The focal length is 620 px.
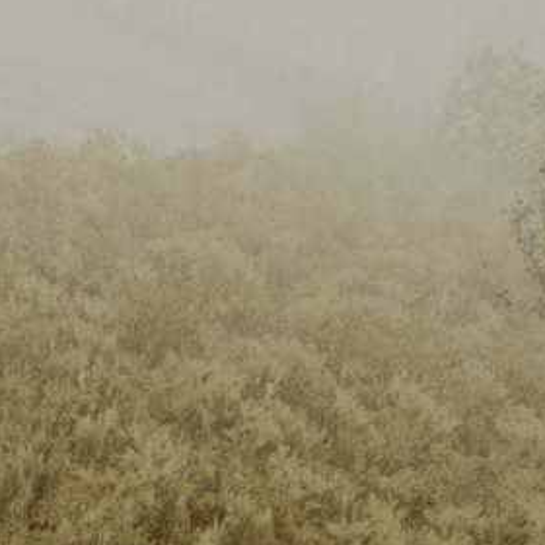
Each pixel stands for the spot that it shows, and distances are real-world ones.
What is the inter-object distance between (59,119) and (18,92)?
253 centimetres

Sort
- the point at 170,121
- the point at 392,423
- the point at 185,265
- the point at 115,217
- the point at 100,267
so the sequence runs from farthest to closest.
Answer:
the point at 170,121 → the point at 115,217 → the point at 185,265 → the point at 100,267 → the point at 392,423

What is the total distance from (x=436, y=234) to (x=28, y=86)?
11.6 m

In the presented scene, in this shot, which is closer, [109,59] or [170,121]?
[170,121]

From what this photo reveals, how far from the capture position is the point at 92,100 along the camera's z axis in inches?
707

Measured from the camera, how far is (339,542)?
3520 millimetres

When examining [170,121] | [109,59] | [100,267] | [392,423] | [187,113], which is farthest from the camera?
[109,59]

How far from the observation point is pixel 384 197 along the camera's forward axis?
44.0ft

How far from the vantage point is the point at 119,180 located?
981 centimetres

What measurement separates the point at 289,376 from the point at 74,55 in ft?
76.7

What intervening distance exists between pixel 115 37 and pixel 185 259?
3160 cm

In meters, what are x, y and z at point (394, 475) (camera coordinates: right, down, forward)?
(0.88, 1.48, 4.33)

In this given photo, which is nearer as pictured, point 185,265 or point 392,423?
point 392,423

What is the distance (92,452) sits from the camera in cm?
413

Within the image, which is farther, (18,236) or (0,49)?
(0,49)

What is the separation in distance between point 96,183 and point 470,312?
5470 mm

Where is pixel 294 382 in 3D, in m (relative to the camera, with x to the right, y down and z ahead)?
(0.20, 0.99, 5.42)

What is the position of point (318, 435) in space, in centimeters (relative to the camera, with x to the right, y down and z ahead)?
(39, 141, 517)

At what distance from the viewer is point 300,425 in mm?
4570

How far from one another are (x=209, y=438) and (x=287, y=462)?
0.87 meters

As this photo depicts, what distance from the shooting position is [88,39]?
3171cm
